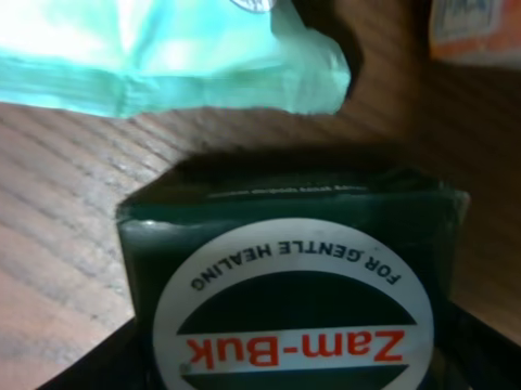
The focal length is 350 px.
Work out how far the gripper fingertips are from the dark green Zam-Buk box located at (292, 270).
Approximately 3.8 cm.

